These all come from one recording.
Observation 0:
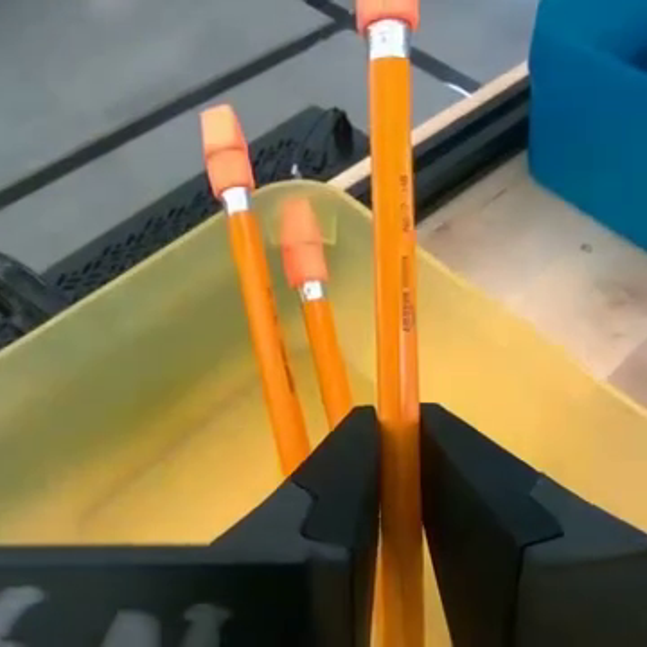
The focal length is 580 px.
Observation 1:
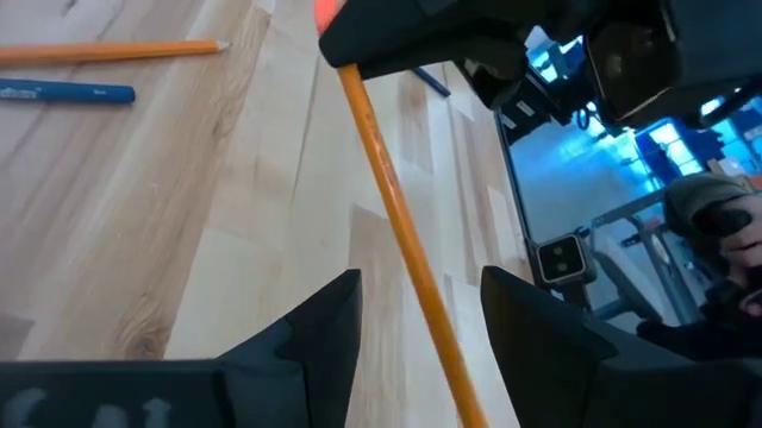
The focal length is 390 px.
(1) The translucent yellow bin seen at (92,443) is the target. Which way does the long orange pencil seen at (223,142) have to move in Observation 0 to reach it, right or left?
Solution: left
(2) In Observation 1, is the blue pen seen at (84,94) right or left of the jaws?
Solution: left
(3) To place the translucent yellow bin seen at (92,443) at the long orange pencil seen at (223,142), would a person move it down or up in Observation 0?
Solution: up
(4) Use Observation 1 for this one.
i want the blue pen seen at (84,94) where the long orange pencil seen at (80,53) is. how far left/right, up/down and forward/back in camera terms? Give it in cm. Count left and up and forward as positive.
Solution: +0.7, +2.2, +0.7
